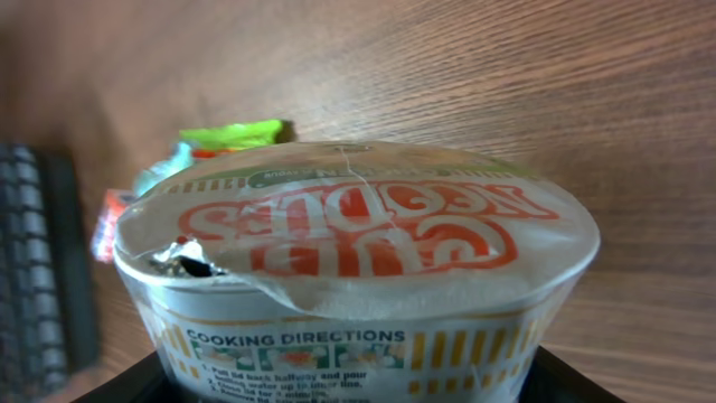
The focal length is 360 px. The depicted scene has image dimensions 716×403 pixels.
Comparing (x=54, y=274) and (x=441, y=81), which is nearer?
(x=441, y=81)

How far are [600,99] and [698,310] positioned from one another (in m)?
0.091

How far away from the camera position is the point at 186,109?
1.113 ft

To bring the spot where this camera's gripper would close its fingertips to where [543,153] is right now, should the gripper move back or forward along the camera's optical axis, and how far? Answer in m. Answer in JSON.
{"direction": "forward", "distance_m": 0.072}

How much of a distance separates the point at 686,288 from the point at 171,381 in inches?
7.07

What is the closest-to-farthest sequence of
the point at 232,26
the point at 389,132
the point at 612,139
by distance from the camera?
1. the point at 612,139
2. the point at 389,132
3. the point at 232,26

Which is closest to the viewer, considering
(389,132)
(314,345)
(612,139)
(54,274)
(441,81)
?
(314,345)

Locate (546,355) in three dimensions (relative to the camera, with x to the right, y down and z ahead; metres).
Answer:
(0.037, 0.030, 0.070)

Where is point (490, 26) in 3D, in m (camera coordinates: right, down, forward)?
(0.067, -0.086, 0.177)

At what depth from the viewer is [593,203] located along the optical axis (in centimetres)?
15.7

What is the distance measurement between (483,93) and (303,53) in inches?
5.13

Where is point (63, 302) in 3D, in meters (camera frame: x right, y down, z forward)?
(-0.389, 0.136, 0.479)

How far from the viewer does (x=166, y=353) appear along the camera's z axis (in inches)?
2.37

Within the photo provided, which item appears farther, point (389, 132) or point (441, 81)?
point (389, 132)

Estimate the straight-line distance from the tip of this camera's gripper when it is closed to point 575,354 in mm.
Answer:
128

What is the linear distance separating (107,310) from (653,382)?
561 mm

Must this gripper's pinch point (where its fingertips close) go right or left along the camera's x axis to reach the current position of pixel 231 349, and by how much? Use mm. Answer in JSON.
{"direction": "left", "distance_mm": 18}

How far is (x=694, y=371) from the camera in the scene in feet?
0.463

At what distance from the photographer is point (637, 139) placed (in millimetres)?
146

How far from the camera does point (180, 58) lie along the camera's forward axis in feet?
1.113

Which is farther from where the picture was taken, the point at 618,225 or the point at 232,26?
the point at 232,26

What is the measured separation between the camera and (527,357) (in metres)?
0.062

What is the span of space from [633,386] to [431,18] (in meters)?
0.198

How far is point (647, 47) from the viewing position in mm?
143

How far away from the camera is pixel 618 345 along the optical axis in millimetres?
155

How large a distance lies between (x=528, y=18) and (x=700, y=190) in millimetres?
100

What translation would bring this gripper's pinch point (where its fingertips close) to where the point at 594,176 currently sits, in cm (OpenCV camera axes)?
(10.4, -4.5, 6.1)
